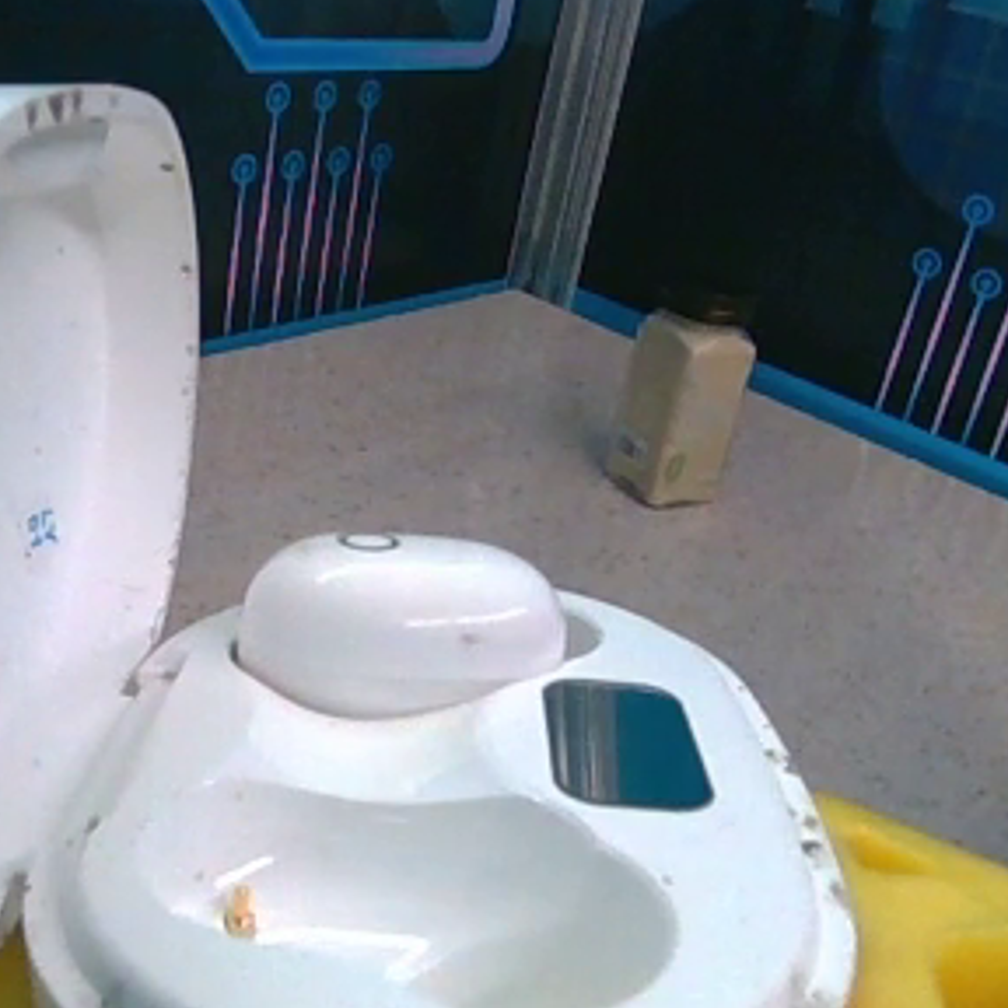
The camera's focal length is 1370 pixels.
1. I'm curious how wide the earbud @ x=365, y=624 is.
I'd estimate 0.4 in.
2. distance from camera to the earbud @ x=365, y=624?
It's roughly 3.2 in from the lens.
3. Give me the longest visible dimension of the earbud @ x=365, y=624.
It's 0.8 in long.
